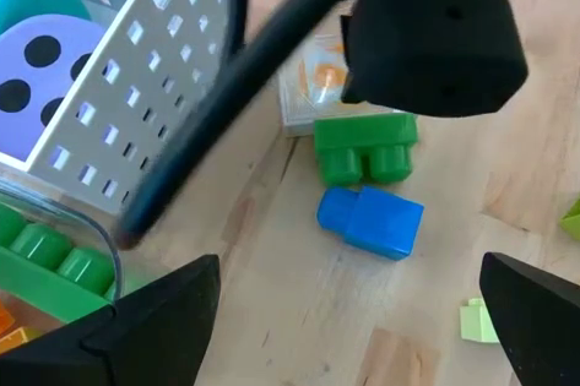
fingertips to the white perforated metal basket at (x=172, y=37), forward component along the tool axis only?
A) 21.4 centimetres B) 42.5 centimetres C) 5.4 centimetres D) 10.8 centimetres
D)
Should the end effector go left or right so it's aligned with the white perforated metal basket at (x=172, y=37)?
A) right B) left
B)
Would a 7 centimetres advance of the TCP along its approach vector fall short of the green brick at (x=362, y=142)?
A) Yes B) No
A)
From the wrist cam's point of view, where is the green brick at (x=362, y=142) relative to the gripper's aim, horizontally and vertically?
right: 1.7 centimetres; up: 0.4 centimetres
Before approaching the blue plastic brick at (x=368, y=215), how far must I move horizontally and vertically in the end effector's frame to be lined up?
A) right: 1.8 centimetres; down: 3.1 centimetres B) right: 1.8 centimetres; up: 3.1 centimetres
A)
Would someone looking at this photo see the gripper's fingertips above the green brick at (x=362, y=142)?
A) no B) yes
A)
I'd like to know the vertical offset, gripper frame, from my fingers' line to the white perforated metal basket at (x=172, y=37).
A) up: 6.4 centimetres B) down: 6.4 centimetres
A)
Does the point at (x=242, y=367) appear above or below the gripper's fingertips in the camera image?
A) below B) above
A)
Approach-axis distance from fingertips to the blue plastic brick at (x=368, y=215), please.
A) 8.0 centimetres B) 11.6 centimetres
B)
